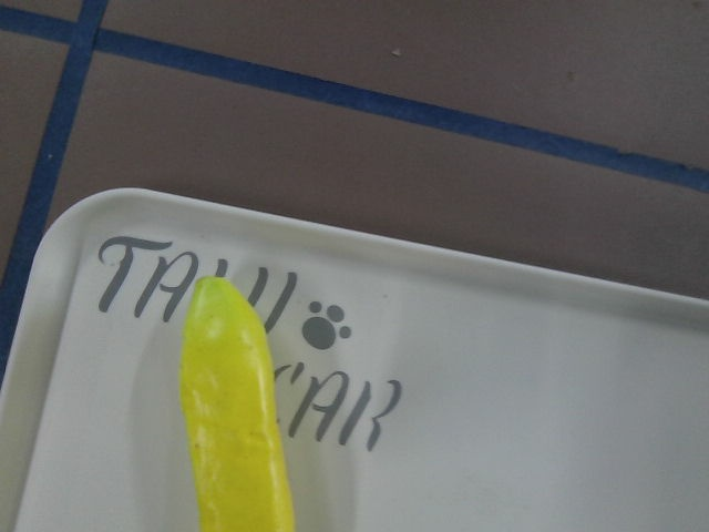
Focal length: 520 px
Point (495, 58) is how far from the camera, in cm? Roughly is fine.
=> Approx. 23 cm.
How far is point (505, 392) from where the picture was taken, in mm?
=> Approx. 212 mm.
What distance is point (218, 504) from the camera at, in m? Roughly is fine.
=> Approx. 0.17 m.
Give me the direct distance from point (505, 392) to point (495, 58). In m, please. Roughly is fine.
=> Approx. 0.14 m.
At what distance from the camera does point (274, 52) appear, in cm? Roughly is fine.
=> Approx. 22 cm.
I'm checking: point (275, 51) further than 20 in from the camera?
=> No.
